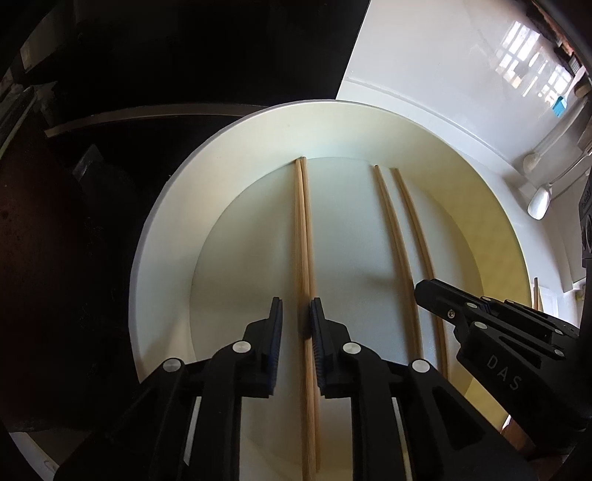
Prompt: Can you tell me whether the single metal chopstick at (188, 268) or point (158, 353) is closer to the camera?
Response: can't see any single metal chopstick

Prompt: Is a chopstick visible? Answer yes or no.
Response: yes

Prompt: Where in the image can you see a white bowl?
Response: (174, 207)

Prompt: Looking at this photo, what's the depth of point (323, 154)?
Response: about 19 cm

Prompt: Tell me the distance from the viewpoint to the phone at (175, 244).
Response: can't see any phone

